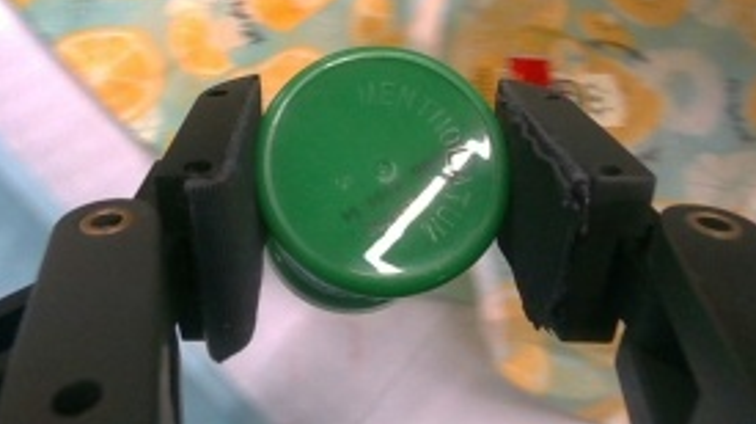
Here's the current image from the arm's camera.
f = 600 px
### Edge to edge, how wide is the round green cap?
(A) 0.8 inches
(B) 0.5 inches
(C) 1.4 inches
C

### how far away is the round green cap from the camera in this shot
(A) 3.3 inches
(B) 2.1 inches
A

